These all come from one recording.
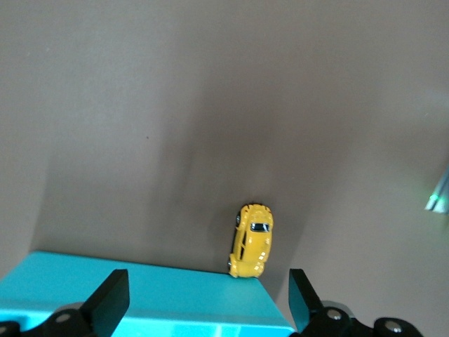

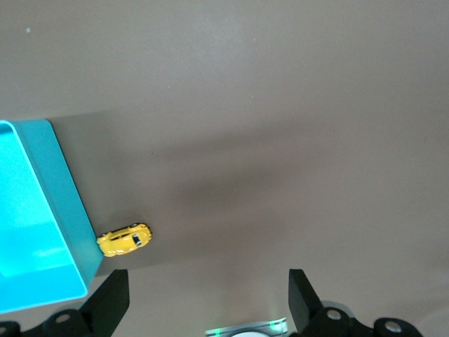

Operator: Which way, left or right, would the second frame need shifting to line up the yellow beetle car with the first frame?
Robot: right
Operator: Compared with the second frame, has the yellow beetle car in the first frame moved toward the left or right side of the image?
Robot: right
